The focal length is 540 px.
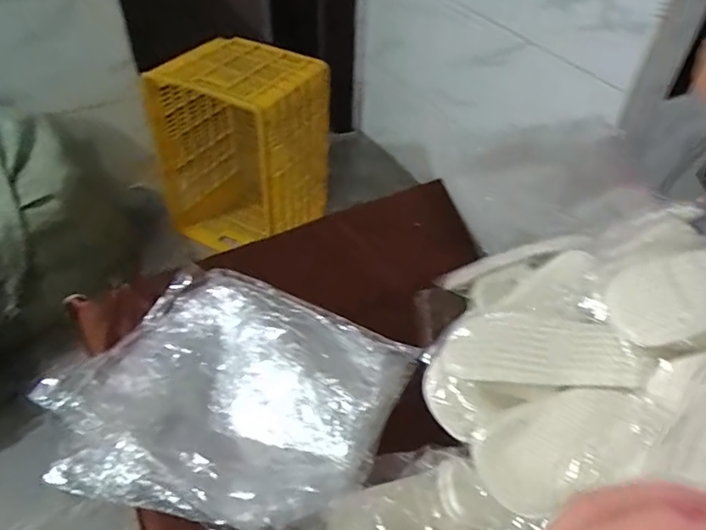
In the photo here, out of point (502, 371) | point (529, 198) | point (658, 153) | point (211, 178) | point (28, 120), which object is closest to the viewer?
point (502, 371)

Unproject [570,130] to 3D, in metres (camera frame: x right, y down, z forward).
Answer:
(0.444, -0.275, 1.106)

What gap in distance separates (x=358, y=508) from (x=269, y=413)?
5.99 inches

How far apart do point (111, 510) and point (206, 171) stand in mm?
1199

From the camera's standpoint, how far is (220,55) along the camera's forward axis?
1.719 m

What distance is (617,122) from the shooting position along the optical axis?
1.413 meters

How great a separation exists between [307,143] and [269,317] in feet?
3.813

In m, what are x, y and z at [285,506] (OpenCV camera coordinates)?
(-0.070, 0.252, 0.566)

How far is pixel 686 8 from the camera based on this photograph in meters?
1.294

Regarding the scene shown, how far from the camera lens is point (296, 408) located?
2.091 ft

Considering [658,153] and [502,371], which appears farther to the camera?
[658,153]

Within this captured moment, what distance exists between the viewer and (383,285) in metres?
1.071

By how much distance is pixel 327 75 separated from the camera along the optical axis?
1.703m

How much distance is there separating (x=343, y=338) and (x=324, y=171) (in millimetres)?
1403

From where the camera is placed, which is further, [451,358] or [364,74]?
[364,74]

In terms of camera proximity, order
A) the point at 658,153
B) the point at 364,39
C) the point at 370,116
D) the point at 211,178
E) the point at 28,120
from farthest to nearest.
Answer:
1. the point at 370,116
2. the point at 364,39
3. the point at 211,178
4. the point at 658,153
5. the point at 28,120

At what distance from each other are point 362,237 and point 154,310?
0.425 meters

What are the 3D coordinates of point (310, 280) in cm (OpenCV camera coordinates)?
(-8.2, 3.0, 104.0)

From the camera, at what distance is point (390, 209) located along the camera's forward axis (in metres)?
1.048

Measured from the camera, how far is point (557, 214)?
987 millimetres

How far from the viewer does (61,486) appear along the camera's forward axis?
64.1 cm

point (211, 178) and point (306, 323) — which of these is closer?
point (306, 323)

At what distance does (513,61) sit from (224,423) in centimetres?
129.2
